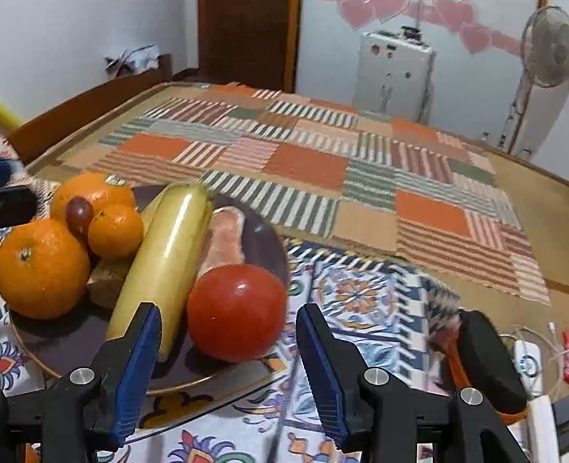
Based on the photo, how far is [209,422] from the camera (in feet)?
0.51

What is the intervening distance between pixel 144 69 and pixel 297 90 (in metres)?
0.95

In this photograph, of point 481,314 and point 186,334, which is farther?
point 481,314

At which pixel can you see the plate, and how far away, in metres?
(58,344), 0.155 metres

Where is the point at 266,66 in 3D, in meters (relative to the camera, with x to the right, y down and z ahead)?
(-0.105, -1.321, 2.472)

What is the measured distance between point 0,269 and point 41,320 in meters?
0.04

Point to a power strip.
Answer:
[537, 386]

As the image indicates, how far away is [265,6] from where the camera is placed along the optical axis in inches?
85.11

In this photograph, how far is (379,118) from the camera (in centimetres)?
112.9

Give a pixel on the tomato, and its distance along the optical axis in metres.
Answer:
(237, 312), 0.143 metres

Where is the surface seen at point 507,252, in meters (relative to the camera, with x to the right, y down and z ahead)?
(0.500, 0.045, 0.622)

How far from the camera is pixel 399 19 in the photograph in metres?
1.56

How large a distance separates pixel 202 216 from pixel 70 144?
0.83 m

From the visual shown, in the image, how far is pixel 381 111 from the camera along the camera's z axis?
5.208ft

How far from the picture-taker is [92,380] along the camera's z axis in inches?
2.58

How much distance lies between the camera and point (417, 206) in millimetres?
704

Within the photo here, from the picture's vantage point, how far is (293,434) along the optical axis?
0.16 m

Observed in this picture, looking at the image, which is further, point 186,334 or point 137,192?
point 137,192

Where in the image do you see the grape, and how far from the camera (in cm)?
[79, 213], 17.3 cm

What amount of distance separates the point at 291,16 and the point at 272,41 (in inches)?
28.17

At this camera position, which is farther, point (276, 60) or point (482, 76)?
point (276, 60)
